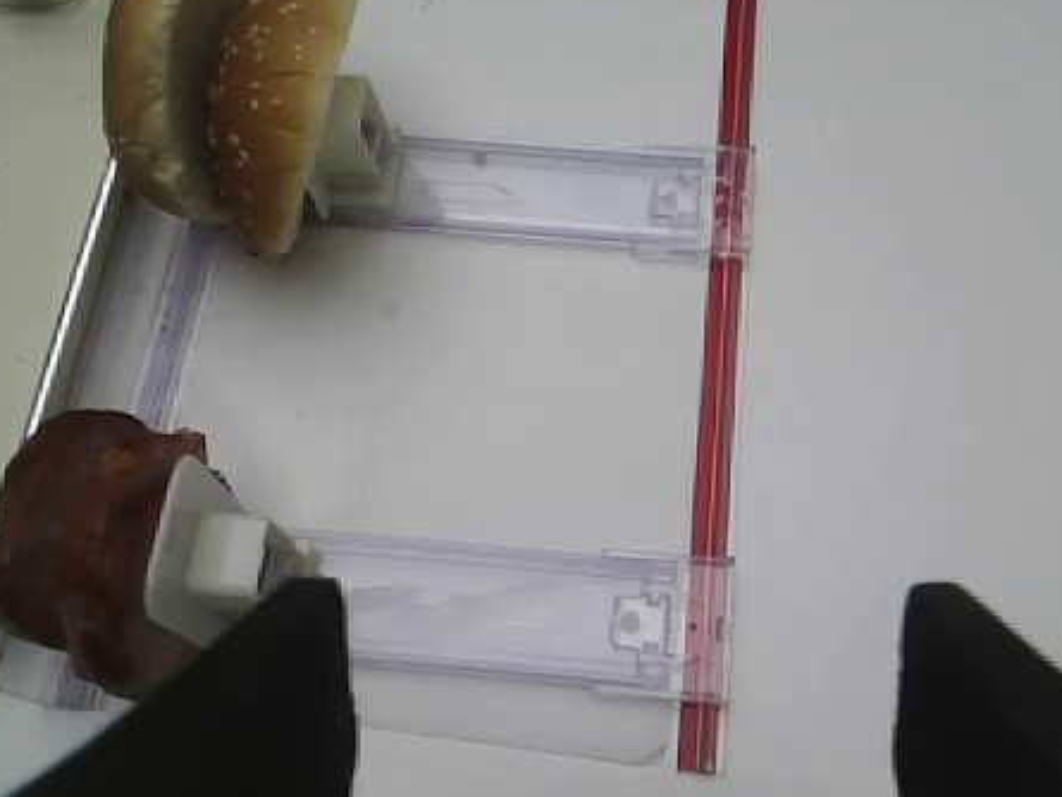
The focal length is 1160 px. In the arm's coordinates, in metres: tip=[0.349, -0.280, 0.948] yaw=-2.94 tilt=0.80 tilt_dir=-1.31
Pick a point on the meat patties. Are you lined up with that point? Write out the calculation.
Meat patties: at (91, 552)
Going straight down, the gripper lands at: (660, 793)
Offset right in the picture ≈ -0.123 m
Offset up in the picture ≈ 0.046 m
Picture right, in the arm's axes = (cos(yaw), sin(yaw)) = (cos(-2.94), sin(-2.94)) = (-0.980, -0.200)
Picture up, in the arm's axes = (-sin(yaw), cos(yaw)) = (0.200, -0.980)
Move = offset right × picture right + offset up × picture up = -0.123 × (-0.980, -0.200) + 0.046 × (0.200, -0.980) = (0.130, -0.020) m
Goal = tip + move = (0.349, -0.280) + (0.130, -0.020) = (0.479, -0.300) m
Distance to move = √(0.130² + (-0.020)²) = 0.132 m
Lined up (within 0.02 m)? 0.132 ≥ 0.02, so no
